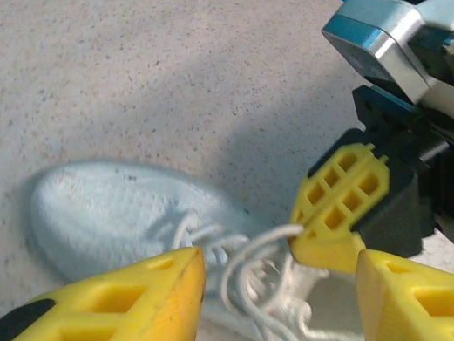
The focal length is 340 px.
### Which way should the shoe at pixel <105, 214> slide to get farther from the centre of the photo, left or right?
left

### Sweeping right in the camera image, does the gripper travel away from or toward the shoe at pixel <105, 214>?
away from

